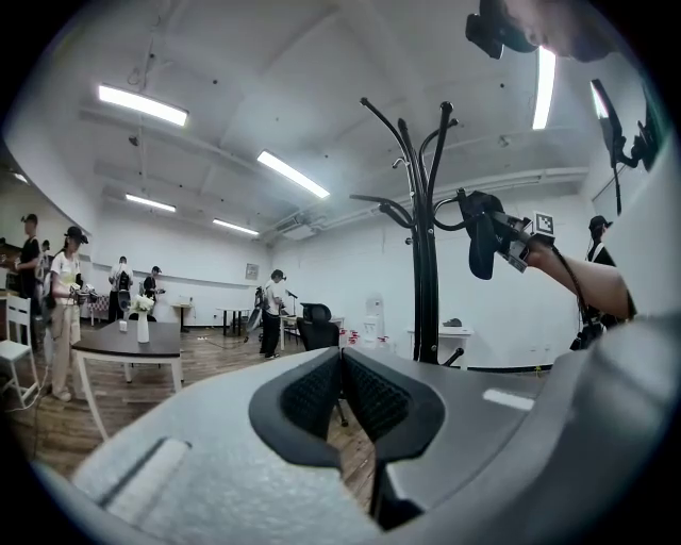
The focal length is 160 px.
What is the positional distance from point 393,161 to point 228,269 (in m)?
5.308

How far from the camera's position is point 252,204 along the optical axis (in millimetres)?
3709

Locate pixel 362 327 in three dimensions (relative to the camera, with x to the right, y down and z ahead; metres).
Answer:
(0.445, 1.153, 3.091)

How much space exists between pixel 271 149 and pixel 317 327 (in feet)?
9.837

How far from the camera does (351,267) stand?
3468mm

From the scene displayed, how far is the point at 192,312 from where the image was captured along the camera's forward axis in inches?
137.74

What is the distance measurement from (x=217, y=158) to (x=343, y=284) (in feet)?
11.730

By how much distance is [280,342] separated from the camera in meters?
3.510

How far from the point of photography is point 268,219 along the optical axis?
4476mm

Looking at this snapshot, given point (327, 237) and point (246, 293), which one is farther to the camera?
point (246, 293)

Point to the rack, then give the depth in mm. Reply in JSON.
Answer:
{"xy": [426, 266], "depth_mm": 322}

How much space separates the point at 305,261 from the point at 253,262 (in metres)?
2.132

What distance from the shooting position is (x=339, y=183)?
3.314 meters

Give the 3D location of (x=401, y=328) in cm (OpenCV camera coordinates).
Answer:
(107.6, 102.5, 261.4)

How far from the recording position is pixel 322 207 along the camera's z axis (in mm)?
3707

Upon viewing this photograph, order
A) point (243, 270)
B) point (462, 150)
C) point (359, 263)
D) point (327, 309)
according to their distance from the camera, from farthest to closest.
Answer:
1. point (243, 270)
2. point (359, 263)
3. point (462, 150)
4. point (327, 309)

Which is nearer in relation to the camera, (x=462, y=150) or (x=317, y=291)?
(x=462, y=150)

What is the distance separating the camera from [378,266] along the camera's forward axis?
3094mm
